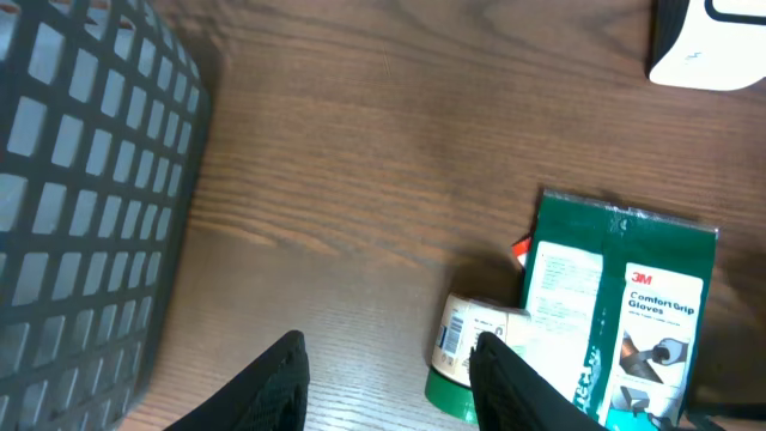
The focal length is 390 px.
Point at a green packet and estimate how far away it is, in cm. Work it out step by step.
Location: (620, 261)
Edges: (522, 297), (697, 334)
Size in the image = √((697 - 522)² + (334 - 297)²) = 179 px
True size ≈ 13.5 cm
Distance from the camera = focal length × true size / size in the image = 390 × 13.5 / 179 = 29.4 cm
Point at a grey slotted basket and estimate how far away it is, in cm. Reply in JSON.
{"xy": [104, 102], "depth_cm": 22.3}
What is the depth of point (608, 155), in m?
0.349
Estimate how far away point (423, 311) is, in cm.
34.4
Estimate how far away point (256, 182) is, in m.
0.365
